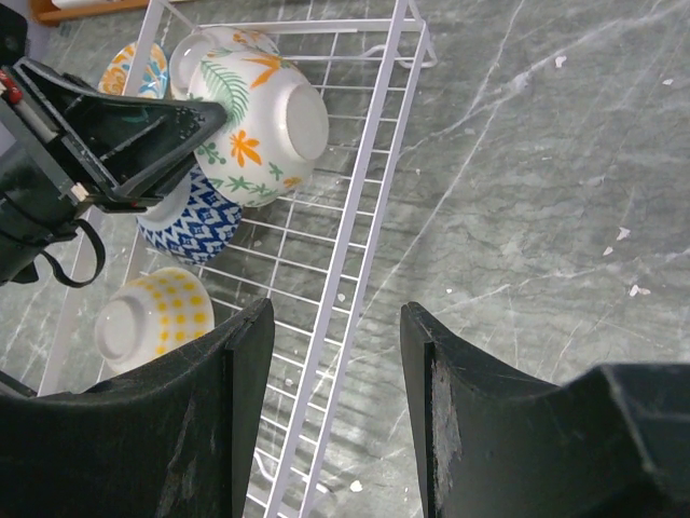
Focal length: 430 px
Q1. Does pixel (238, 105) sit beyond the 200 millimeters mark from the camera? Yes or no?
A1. yes

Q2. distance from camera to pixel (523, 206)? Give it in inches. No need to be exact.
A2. around 13 inches

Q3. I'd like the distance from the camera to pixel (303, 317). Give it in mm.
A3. around 398 millimeters

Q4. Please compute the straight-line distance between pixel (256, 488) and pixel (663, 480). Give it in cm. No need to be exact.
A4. around 43 centimeters

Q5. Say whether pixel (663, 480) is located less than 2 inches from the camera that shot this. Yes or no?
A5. yes

